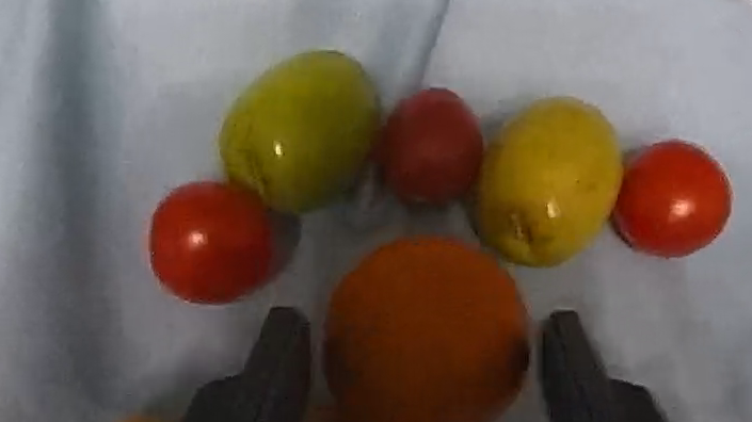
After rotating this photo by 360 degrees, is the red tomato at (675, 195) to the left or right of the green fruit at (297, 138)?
Right.
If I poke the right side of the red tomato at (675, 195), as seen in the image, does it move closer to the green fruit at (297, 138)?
Yes.
